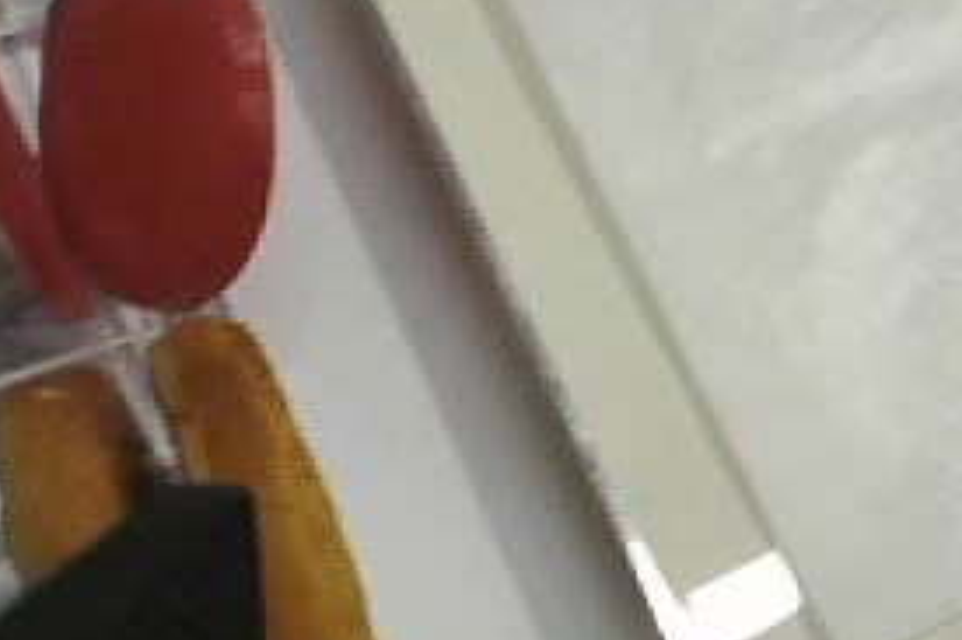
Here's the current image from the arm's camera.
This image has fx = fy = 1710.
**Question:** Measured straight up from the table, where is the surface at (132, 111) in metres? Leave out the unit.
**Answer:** 0.046

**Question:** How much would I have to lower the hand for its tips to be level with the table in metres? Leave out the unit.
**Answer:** 0.232

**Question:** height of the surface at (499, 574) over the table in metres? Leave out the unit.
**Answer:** 0.000

